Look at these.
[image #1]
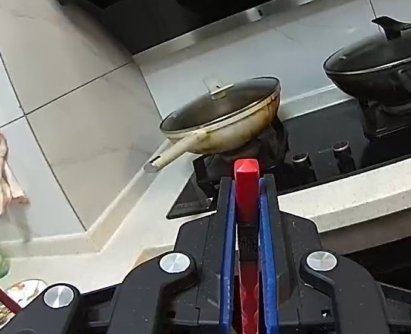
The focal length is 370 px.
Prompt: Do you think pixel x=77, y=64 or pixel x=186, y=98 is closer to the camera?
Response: Pixel x=77, y=64

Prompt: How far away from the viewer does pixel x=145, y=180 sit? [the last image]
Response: 1111mm

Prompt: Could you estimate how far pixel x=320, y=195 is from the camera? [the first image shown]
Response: 704mm

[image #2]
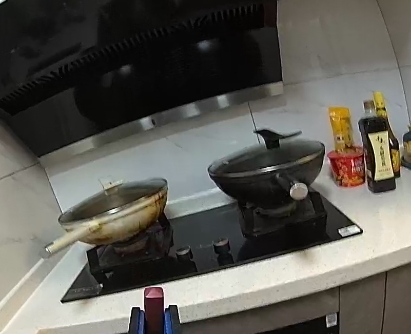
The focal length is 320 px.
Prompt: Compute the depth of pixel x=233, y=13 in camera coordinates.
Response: 794mm

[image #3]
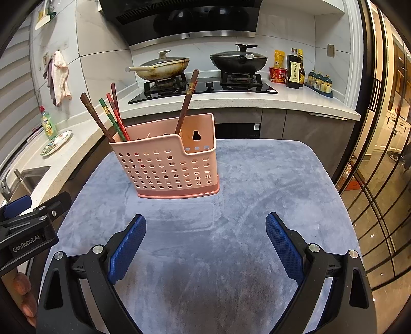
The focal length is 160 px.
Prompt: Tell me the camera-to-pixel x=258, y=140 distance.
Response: 448mm

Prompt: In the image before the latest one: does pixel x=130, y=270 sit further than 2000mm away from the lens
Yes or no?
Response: No

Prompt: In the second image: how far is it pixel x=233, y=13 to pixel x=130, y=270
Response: 739mm

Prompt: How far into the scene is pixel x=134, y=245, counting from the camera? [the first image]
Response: 832mm

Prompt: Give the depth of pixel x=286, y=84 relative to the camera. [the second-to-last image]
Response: 1083mm

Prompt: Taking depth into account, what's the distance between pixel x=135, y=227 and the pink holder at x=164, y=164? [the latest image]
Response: 173mm

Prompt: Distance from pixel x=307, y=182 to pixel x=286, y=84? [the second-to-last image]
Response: 459mm

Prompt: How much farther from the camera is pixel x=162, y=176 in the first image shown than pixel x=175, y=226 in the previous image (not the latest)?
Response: 151mm

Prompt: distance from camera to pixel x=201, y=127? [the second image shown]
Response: 1105mm

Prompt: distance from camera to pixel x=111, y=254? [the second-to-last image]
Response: 866mm

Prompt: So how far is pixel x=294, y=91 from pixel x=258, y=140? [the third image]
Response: 576mm

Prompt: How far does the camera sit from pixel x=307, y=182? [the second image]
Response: 765mm

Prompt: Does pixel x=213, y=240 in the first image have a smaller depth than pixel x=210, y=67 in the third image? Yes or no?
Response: Yes

